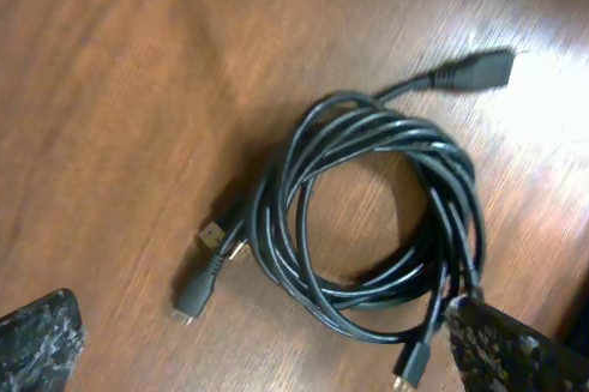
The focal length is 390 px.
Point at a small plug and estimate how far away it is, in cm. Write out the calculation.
Pixel: (478, 73)
Endpoints: (432, 80), (511, 66)
Apparent span = sqrt((511 - 432)^2 + (80 - 66)^2) = 80 px
Real span: about 4.5 cm
Distance = focal length * real span / apparent span = 390 * 4.5 / 80 = 21.9 cm
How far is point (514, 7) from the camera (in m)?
0.218
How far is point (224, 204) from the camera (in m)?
0.212
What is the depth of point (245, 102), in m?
0.208
